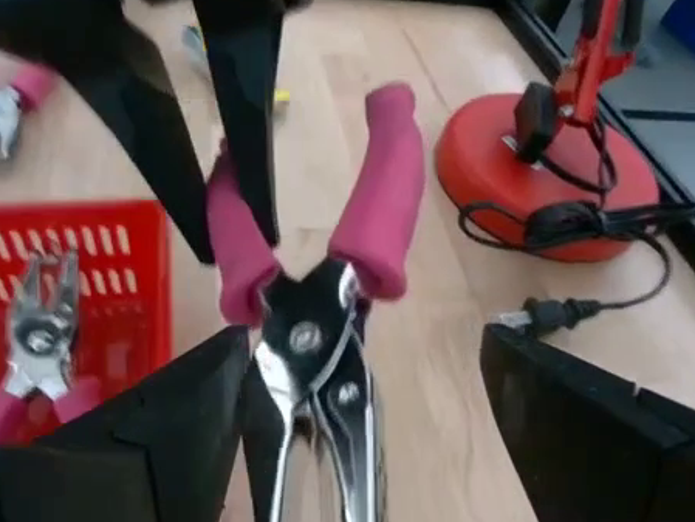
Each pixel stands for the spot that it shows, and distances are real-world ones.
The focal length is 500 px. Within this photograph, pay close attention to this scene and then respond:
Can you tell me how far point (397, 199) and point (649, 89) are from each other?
2.754 metres

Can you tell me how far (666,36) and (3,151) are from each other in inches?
131.24

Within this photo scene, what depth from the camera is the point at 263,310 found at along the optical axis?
10.5cm

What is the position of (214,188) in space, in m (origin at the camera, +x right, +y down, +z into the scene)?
(-0.036, -0.019, 0.131)

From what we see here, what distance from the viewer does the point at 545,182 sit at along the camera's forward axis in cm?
30.8

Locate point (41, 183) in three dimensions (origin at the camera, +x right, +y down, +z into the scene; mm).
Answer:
(-177, -45, 275)

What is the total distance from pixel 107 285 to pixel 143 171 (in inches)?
4.98

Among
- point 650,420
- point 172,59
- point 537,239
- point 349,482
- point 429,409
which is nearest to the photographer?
point 650,420

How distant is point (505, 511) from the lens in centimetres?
21.5

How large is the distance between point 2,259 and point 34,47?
0.137 metres

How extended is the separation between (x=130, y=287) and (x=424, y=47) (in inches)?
13.79

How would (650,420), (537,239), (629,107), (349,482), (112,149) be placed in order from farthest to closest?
(629,107), (112,149), (537,239), (349,482), (650,420)

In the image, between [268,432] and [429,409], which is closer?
[268,432]

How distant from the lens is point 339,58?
42.0 cm

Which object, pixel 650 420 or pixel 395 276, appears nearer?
pixel 650 420

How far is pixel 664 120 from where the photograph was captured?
2226mm

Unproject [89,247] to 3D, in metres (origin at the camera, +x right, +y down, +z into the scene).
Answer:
(-0.115, -0.006, 0.214)

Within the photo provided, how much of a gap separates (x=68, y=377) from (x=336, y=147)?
225mm

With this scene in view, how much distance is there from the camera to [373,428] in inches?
3.76

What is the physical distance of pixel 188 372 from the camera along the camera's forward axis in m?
0.078

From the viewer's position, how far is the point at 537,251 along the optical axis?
0.308 meters

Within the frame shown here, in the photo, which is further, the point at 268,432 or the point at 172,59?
the point at 172,59

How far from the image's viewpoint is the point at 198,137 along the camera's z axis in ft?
1.071
